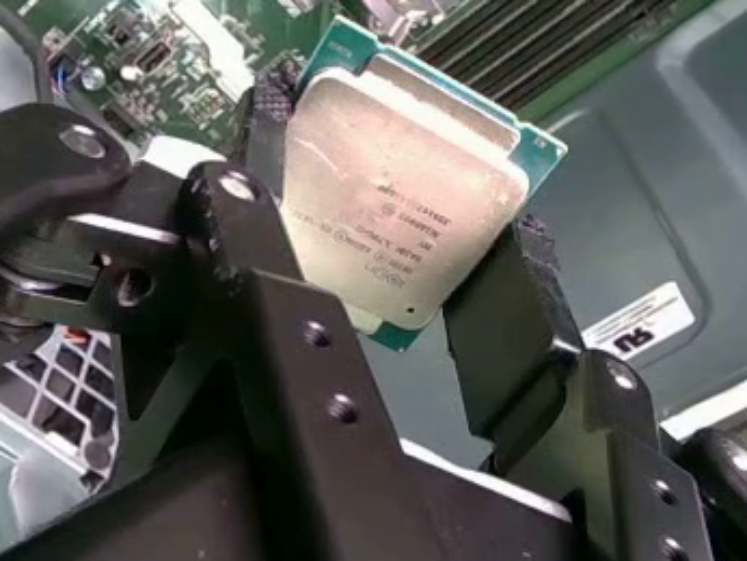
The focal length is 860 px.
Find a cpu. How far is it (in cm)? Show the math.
Pixel: (400, 212)
Opposite edges: (285, 135), (486, 249)
Apparent size = √((486 − 285)² + (249 − 135)²) = 231 px
True size ≈ 4.1 cm
Depth = focal length × true size ÷ apparent size = 860 × 4.1 ÷ 231 = 15.3 cm
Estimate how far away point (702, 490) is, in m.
0.111
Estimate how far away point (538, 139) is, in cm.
14.8
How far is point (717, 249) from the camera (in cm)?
20.7
